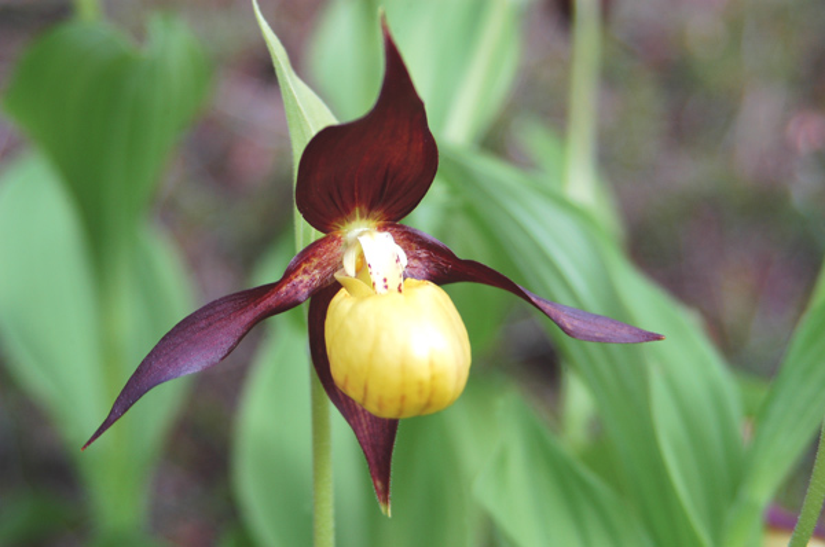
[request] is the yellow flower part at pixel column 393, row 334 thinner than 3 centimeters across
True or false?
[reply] True.
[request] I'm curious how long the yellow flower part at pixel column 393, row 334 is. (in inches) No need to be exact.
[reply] 1 inch, roughly.
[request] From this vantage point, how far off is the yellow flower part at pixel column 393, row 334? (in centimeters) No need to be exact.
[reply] Estimated at 15 centimeters.
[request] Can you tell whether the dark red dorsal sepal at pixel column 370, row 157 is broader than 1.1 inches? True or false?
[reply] False.
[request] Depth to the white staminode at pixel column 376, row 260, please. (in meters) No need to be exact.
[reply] 0.16 meters from the camera.
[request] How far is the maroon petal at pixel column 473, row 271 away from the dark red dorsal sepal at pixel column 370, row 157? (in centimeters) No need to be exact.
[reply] Around 3 centimeters.
